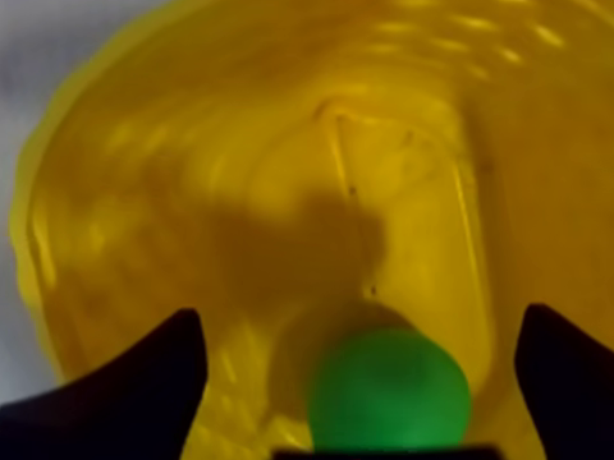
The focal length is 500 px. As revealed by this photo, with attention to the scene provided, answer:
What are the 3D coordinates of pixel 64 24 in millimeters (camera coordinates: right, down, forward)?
(-119, -98, 203)

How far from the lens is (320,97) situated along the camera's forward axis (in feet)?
0.628

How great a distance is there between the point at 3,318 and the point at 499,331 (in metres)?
0.260

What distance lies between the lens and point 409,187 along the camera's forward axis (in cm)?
20.4

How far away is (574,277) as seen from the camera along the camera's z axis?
16.9cm

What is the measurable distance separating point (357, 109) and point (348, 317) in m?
0.091

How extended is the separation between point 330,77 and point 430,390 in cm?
12.2

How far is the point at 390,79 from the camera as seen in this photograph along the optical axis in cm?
18.7

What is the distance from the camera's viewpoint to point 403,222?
20.8cm

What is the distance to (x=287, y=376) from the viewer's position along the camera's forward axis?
0.224 meters

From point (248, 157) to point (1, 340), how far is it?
181 millimetres

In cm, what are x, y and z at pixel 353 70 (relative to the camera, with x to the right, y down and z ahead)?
(1.7, -6.1, 18.2)

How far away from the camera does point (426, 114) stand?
196mm

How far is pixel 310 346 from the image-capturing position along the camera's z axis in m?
0.222

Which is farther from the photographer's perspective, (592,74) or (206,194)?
(206,194)

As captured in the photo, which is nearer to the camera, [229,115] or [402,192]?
[229,115]

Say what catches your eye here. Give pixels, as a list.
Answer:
- pear (389, 391)

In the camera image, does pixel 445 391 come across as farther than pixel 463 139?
No
